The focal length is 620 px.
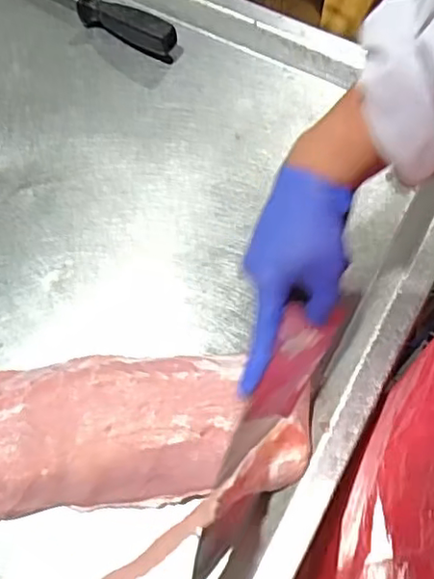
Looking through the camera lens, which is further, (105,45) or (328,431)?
(105,45)

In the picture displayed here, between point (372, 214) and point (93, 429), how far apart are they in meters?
0.338

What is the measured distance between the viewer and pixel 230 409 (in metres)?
0.493

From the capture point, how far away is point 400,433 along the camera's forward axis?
373 millimetres

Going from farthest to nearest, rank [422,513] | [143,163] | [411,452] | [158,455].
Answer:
[143,163]
[158,455]
[411,452]
[422,513]

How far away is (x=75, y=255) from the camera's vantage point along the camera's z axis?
24.15 inches

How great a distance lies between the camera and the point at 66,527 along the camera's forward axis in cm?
50.9

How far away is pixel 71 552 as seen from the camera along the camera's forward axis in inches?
19.86

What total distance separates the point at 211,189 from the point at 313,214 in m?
0.218

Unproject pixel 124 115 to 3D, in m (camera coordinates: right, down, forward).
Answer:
(-0.101, -0.190, 0.678)

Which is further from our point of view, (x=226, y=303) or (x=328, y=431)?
(x=226, y=303)

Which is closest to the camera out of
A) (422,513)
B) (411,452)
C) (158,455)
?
(422,513)

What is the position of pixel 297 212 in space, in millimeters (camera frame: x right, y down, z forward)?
(59, -56, 447)

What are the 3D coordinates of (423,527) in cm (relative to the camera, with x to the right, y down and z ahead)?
(9.9, 11.4, 29.6)

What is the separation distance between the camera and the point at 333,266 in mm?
451

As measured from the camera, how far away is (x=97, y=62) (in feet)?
2.313

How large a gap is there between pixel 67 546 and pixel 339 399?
25.1 cm

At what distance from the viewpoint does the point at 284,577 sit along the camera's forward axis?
471mm

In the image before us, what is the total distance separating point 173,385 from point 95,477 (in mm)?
93

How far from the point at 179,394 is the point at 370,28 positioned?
307 mm

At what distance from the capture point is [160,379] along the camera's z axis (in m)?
0.510

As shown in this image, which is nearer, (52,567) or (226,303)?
(52,567)

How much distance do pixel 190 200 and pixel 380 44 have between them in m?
0.277
